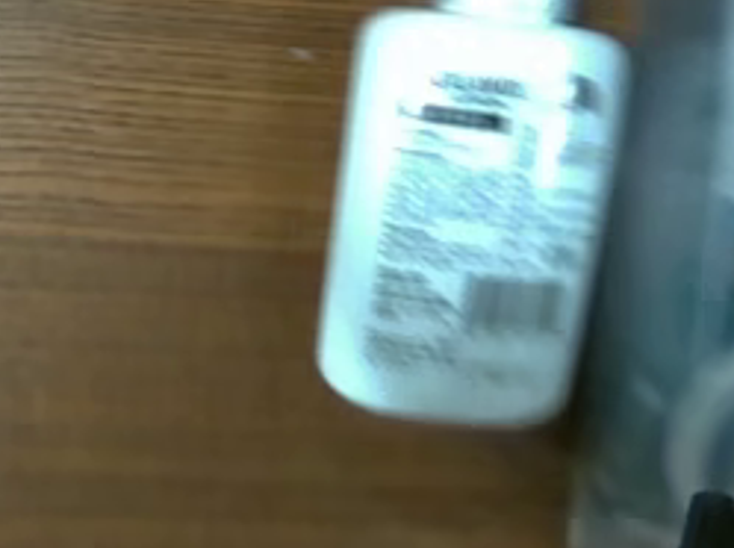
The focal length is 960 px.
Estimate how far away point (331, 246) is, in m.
0.256
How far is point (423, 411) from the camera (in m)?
0.231
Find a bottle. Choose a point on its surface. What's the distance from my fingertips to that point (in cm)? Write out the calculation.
Where the fingertips would meet: at (276, 541), depth: about 9.5 cm
Bottle: at (490, 83), depth: about 21.4 cm
Forward = object depth - fingertip depth = 21.4 - 9.5 = 11.9 cm
Right of the fingertips: about 4.7 cm
Down from the fingertips: about -6.0 cm
Distance = sqrt(forward^2 + right^2 + down^2) = sqrt(11.9^2 + 4.7^2 + (-6.0)^2) = 14.1 cm
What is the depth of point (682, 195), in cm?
25.6
